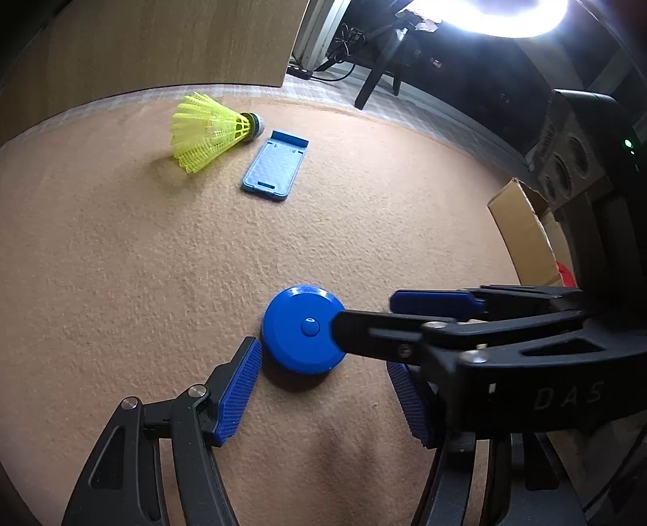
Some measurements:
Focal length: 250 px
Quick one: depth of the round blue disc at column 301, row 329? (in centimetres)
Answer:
13
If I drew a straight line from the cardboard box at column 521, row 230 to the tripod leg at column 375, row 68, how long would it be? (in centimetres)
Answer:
31
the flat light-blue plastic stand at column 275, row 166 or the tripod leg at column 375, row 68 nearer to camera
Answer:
flat light-blue plastic stand
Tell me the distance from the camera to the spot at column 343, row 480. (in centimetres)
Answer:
11
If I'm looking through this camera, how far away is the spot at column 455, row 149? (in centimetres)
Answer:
36
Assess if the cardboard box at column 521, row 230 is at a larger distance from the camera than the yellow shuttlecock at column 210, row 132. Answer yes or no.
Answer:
Yes
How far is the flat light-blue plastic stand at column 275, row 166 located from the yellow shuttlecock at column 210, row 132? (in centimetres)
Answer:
6
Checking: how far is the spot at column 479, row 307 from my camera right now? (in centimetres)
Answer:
10
